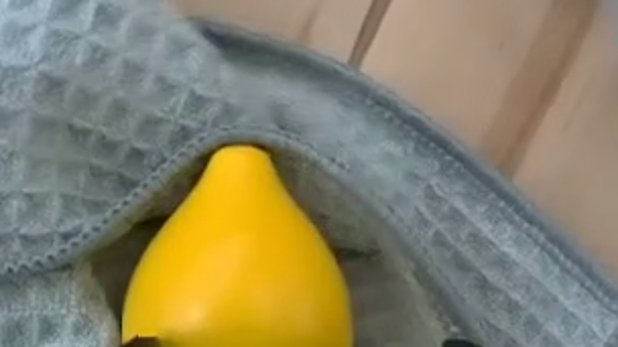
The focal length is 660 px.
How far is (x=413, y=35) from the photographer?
0.164m

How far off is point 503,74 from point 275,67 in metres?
0.057

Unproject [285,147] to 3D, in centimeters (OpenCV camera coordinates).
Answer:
(-0.5, -0.5, 13.8)

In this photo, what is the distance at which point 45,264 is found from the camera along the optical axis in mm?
121

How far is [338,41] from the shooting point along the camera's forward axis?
160mm

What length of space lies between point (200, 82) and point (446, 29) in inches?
2.56

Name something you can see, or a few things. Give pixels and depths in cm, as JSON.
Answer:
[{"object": "yellow lemon", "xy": [236, 319], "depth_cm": 11.5}]

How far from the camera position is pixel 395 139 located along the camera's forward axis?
15.4 centimetres

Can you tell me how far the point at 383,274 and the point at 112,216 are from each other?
0.209 ft

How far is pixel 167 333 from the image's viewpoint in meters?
0.115

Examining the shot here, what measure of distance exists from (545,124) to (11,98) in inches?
4.88

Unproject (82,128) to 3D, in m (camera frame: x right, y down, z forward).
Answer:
(-0.043, -0.009, 0.124)

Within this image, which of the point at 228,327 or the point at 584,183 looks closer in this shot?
the point at 228,327

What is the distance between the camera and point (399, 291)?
0.155 m

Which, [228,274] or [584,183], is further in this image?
[584,183]

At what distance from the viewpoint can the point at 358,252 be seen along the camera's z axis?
15.2 cm

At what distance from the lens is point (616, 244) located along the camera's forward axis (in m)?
0.176
